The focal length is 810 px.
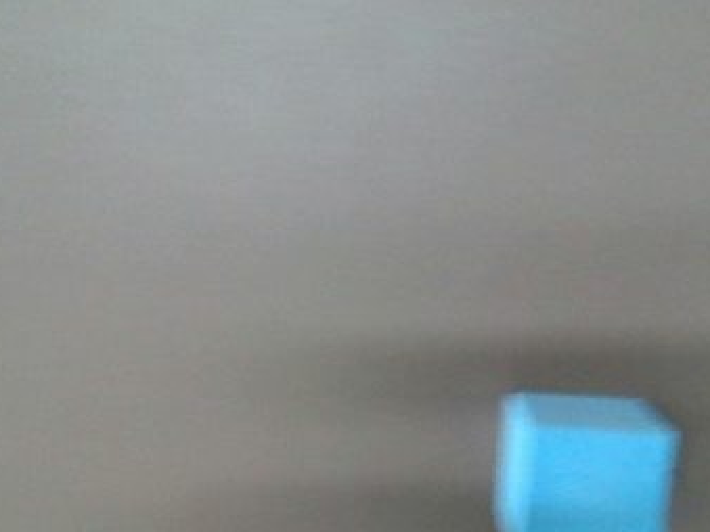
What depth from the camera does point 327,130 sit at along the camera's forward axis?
14.94 inches

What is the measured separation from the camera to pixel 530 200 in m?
0.378

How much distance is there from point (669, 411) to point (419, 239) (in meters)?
0.145

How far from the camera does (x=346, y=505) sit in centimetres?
40.4

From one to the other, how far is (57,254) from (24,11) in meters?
0.113

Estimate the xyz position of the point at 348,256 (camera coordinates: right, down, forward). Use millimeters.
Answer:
(-3, -4, 387)

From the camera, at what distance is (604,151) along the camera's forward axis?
37.3cm

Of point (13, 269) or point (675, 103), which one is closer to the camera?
point (675, 103)

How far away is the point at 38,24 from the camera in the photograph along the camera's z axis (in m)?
0.381

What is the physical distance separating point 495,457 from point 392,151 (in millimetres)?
156

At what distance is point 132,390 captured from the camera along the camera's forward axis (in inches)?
15.88

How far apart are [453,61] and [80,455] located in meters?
0.268

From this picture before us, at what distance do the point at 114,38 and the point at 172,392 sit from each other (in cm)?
17.1

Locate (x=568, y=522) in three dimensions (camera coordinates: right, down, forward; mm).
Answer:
(84, 101, 315)

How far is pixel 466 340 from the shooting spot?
1.275ft

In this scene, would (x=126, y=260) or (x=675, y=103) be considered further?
(x=126, y=260)

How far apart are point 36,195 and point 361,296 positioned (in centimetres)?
16.5

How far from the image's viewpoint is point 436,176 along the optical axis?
1.244 ft

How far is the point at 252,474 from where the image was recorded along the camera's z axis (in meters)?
0.405

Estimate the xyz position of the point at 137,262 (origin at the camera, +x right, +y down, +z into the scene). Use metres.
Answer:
(-0.106, -0.001, 0.394)
